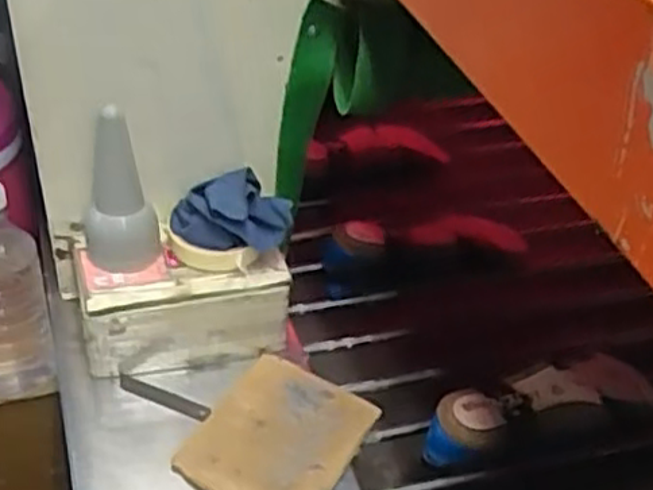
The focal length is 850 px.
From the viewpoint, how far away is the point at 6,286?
82.8 centimetres

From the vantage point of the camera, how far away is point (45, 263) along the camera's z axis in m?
0.873

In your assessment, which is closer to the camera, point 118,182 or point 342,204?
point 118,182

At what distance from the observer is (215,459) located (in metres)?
0.717

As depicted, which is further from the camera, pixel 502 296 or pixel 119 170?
pixel 502 296

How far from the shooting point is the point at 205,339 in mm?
798

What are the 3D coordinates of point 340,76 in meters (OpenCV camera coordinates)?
(0.011, -0.150, 0.781)

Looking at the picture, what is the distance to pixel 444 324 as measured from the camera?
3.409ft

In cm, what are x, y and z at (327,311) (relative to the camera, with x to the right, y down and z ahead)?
(0.0, 7.7, 98.1)

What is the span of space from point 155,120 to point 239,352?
0.243 m

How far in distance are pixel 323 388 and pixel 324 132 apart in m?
0.411

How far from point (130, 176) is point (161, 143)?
0.111 meters

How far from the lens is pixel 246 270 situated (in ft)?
2.581

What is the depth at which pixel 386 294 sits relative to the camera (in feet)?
3.304

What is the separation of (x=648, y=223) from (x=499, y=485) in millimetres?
572

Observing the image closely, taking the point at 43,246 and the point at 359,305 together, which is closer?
the point at 43,246

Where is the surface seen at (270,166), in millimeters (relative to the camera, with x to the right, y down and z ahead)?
(-59, -81, 889)

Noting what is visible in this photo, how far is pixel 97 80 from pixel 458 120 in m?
0.602

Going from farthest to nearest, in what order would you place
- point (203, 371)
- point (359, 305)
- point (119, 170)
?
1. point (359, 305)
2. point (203, 371)
3. point (119, 170)

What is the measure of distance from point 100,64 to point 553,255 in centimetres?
55.6

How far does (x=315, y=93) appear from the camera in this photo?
81.5 cm

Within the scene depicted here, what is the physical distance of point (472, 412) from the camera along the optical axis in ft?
2.543

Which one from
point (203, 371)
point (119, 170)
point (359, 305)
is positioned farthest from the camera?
point (359, 305)
